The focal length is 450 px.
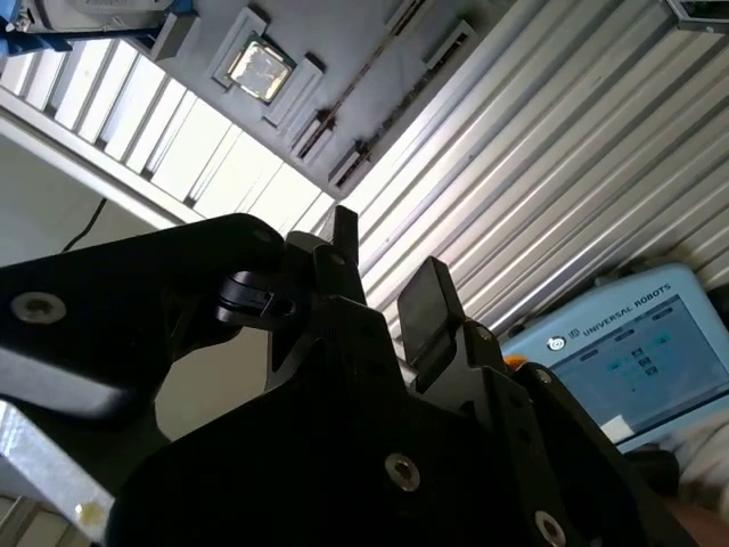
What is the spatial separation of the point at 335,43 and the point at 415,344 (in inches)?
10.01

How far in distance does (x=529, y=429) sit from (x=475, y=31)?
0.994 feet

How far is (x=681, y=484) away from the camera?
754mm

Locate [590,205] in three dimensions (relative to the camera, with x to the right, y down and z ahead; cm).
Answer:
(19.4, -5.7, 38.1)

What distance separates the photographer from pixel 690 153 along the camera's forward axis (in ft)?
1.169

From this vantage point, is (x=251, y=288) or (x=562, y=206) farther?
(x=562, y=206)

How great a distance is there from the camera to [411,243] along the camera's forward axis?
0.403 m

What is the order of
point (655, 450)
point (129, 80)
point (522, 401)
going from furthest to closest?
point (655, 450), point (129, 80), point (522, 401)

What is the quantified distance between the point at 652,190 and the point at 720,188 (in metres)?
0.056

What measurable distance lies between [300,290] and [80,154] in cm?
35.0

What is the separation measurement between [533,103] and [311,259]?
0.958 feet

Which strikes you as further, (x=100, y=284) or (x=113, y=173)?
(x=113, y=173)

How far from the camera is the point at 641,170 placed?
0.367 m

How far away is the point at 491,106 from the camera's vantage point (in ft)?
1.114

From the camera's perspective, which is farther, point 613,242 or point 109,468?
point 613,242

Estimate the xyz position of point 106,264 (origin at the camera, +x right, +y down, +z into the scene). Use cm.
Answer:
(-4.5, -0.1, 7.9)

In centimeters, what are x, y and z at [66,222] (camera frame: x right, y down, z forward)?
(-26.4, -4.4, 39.7)

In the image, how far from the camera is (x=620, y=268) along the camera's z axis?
41.1 centimetres

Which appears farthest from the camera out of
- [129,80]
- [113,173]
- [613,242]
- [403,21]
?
[613,242]

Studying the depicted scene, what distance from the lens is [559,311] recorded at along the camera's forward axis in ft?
1.314

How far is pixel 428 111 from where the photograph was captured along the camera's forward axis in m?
0.342

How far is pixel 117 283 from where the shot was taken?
0.253 ft

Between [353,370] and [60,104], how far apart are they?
38.1 cm
